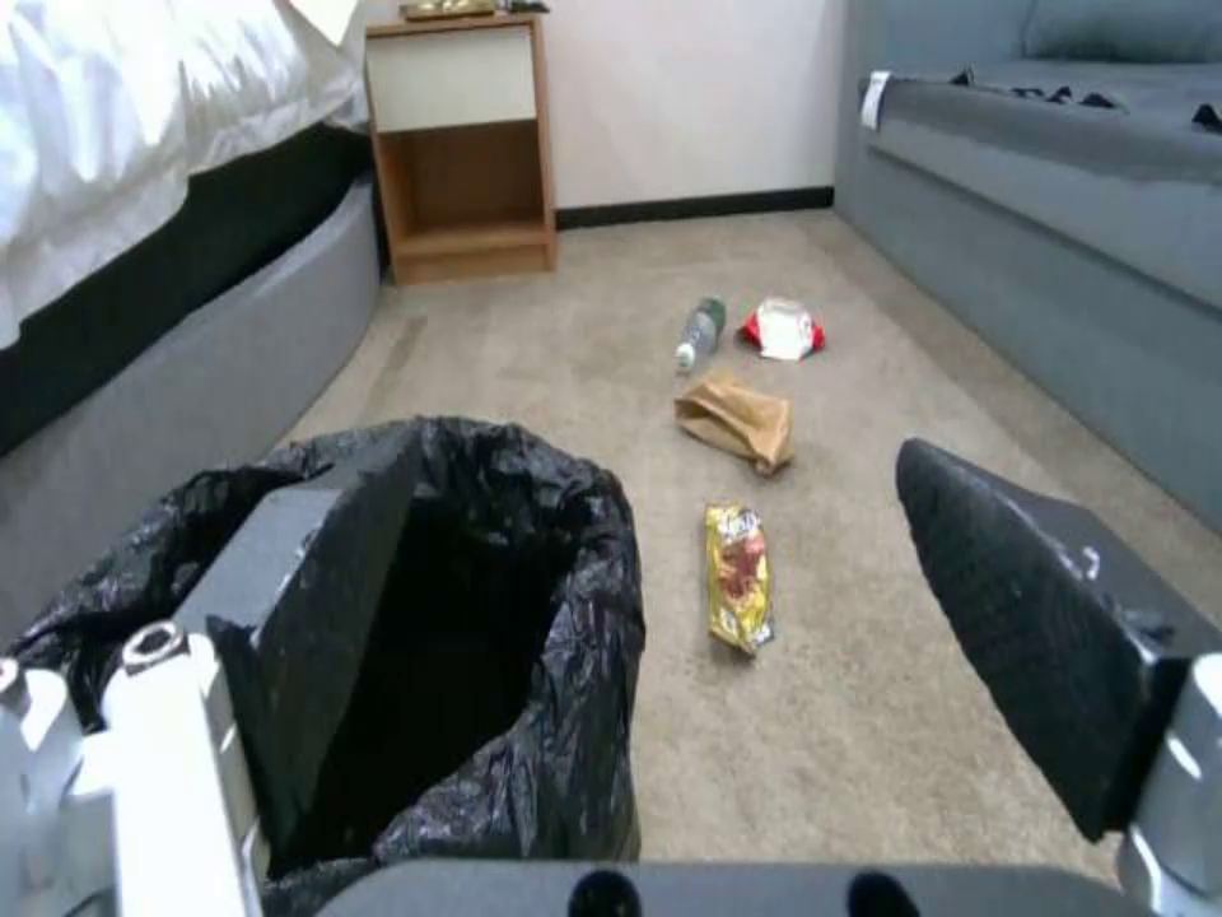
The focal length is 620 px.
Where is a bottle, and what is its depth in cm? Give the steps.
Position in the image: (707, 322)
Endpoints: (686, 373), (715, 299)
Span in pixels = √((715 − 686)² + (373 − 299)²) = 79 px
Physical span ≈ 13.9 cm
Depth = focal length × physical span ÷ span in pixels = 620 × 13.9 ÷ 79 = 109.1 cm
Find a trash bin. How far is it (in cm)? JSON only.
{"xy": [460, 622], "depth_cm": 39.9}
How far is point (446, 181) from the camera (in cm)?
169.1
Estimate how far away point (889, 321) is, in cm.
121.2
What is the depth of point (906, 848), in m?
0.47
